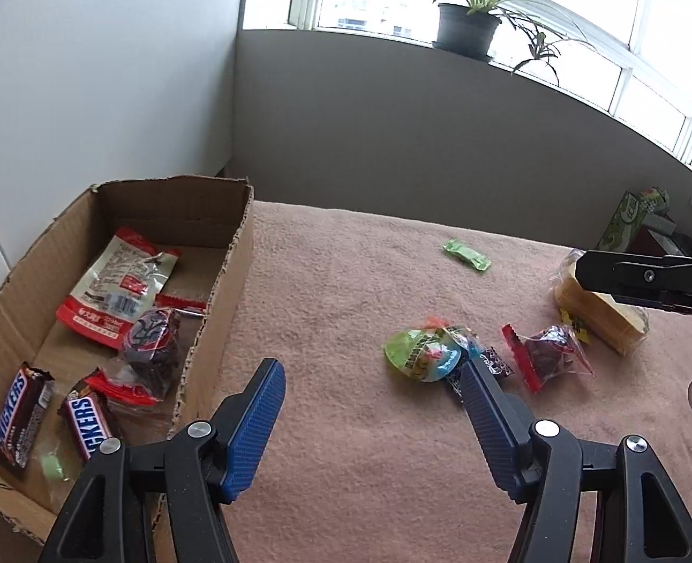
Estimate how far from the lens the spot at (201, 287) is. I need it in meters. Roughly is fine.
0.24
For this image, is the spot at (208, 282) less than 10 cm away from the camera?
No
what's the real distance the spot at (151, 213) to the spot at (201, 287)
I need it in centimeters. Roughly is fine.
9
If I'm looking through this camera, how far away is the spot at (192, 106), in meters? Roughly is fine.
0.48
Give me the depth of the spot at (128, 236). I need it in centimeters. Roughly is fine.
24
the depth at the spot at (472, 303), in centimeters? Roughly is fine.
26
